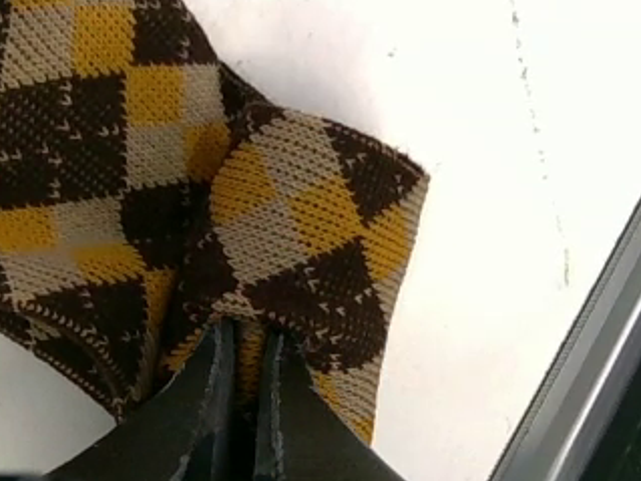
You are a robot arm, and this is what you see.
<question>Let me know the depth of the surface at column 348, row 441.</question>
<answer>Around 9.1 centimetres.</answer>
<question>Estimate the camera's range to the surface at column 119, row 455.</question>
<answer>Roughly 8.3 centimetres.</answer>
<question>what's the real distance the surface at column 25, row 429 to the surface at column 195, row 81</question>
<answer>About 7.9 centimetres apart.</answer>
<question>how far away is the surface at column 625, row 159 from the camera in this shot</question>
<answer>24.3 centimetres from the camera.</answer>
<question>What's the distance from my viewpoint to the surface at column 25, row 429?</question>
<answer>It's about 15.6 centimetres away.</answer>
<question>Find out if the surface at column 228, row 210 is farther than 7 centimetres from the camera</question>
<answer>yep</answer>
